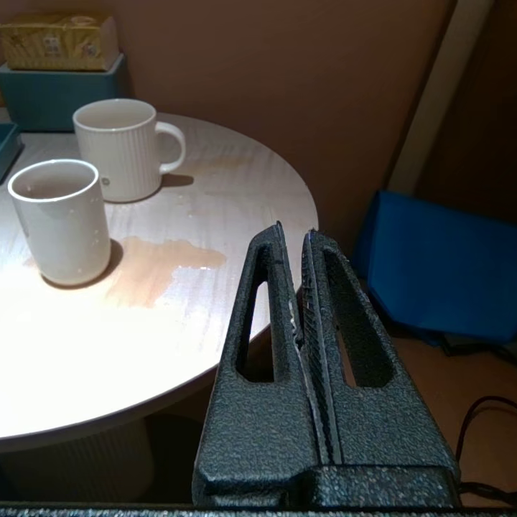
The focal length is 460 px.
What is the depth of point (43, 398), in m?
0.34
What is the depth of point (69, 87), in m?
0.65
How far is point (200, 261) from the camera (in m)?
0.48
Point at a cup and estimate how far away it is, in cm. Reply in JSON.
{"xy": [61, 239], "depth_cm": 40.1}
